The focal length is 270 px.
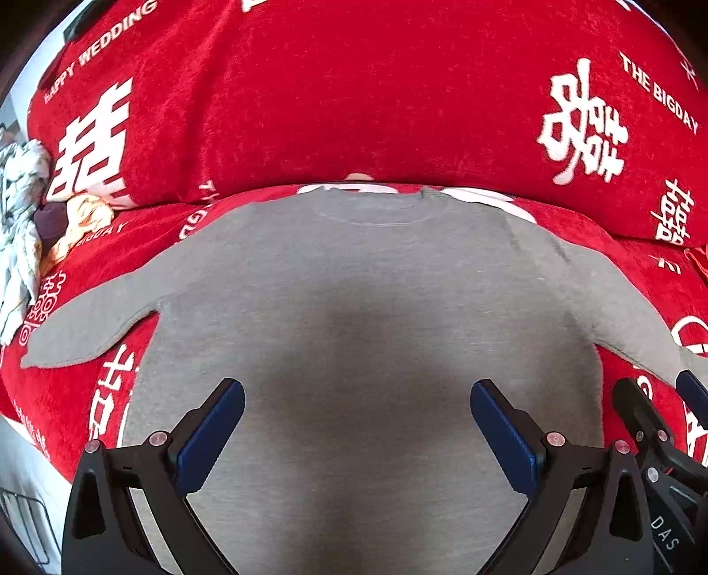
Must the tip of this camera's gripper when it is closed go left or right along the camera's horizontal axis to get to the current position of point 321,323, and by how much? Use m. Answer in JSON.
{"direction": "left", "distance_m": 0.028}

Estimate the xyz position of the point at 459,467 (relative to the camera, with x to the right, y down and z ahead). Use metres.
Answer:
(0.067, 0.107, 0.145)

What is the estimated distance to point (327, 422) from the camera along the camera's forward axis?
0.555ft

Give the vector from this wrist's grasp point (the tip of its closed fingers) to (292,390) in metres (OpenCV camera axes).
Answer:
(-0.045, 0.028, 0.052)

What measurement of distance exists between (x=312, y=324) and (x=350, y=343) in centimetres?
3.5

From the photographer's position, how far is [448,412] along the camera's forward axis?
0.550 ft

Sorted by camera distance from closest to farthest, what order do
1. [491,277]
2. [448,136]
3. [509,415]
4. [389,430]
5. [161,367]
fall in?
[509,415] → [389,430] → [161,367] → [491,277] → [448,136]

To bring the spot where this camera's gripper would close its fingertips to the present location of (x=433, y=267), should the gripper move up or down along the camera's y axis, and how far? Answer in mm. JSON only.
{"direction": "up", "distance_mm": 67}

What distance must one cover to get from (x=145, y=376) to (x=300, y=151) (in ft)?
1.057

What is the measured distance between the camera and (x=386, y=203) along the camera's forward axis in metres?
0.323

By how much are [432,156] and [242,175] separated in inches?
10.89

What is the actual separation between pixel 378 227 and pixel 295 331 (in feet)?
0.487

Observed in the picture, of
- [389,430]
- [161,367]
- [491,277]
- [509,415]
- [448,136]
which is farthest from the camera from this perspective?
[448,136]

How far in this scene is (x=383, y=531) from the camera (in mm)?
126

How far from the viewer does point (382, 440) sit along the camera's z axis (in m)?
0.161

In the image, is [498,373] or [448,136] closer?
[498,373]

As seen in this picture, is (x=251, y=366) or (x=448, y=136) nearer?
(x=251, y=366)

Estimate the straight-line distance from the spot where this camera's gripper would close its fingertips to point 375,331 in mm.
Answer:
80

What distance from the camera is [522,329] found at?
19.9 centimetres

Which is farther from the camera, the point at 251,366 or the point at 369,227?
the point at 369,227

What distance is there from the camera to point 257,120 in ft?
0.934

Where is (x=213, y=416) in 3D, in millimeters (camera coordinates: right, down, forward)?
(-50, 39, 79)

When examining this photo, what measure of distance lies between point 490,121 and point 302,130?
23.7cm

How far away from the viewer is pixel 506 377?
0.579 ft

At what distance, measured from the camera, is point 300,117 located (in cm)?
28.0

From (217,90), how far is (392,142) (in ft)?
0.841

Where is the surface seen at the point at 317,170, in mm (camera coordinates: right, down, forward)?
(-56, -185, 351)
